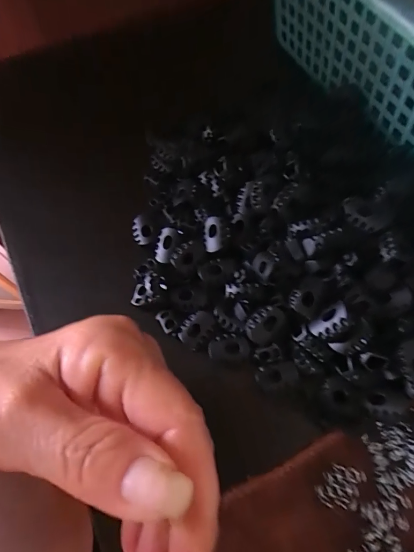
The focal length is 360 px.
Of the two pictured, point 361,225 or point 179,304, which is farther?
point 179,304

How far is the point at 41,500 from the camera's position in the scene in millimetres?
253

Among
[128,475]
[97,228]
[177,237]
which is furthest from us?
[97,228]

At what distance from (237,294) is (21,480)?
0.210 metres

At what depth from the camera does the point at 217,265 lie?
0.199 meters

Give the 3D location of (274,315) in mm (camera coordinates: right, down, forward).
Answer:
(35, 21, 185)

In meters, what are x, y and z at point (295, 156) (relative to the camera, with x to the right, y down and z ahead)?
(0.050, -0.068, 0.203)

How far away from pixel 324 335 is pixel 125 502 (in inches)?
4.46

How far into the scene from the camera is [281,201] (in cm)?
19.0

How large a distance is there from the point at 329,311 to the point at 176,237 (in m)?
0.096

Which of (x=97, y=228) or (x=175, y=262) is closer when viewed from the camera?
(x=175, y=262)

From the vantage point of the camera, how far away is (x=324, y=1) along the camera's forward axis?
0.212 metres

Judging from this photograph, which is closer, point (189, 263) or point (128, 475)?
point (128, 475)

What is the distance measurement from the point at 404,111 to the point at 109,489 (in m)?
0.230

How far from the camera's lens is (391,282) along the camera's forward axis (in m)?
0.173

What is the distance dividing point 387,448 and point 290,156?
6.28 inches

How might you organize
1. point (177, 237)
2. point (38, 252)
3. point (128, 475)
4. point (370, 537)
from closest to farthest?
point (128, 475)
point (370, 537)
point (177, 237)
point (38, 252)

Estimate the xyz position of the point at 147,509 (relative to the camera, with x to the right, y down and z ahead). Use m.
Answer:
(-0.017, 0.067, 0.102)

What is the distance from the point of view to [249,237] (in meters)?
0.204

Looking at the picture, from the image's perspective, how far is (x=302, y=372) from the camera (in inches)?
7.25

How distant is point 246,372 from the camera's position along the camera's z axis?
0.194 metres

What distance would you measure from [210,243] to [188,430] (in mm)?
108

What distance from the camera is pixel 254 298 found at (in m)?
0.190
